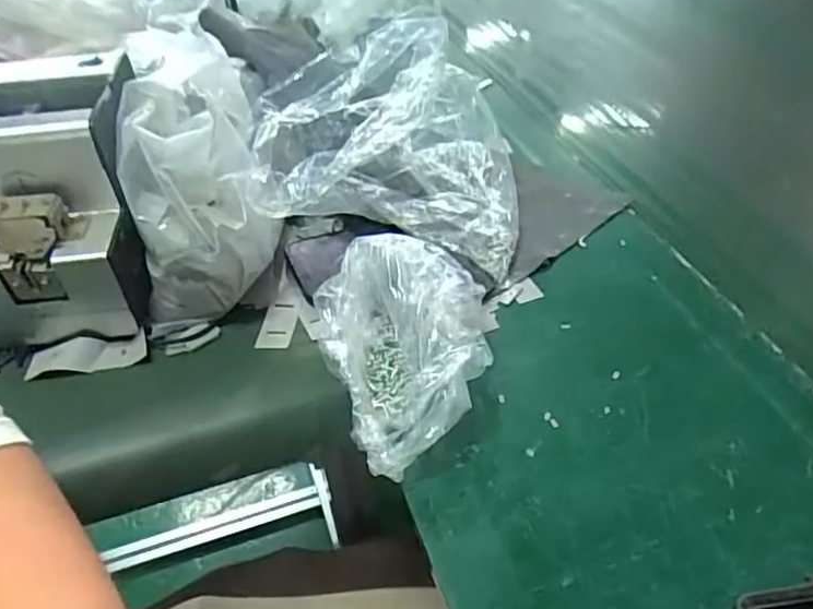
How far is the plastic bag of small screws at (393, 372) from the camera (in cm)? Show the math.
Edge pixels: (393, 232), (395, 482)
Actual span ~ 16.7 cm
Span in the image = sqrt((395 - 393)**2 + (482 - 232)**2) = 250 px
Focal length ~ 660 px
Distance from the camera = focal length * actual span / span in the image = 660 * 16.7 / 250 = 44.1 cm
